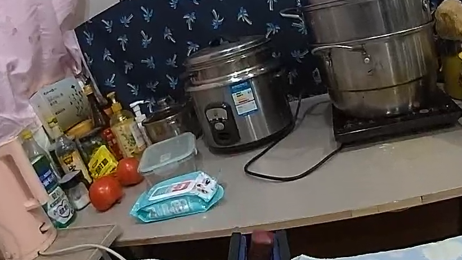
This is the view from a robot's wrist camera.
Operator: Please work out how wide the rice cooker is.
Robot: About 237 millimetres, judging by the image.
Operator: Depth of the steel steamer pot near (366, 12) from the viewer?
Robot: Maybe 595 millimetres.
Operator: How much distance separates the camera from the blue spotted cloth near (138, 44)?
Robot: The camera is 1097 millimetres from the blue spotted cloth near (138, 44).
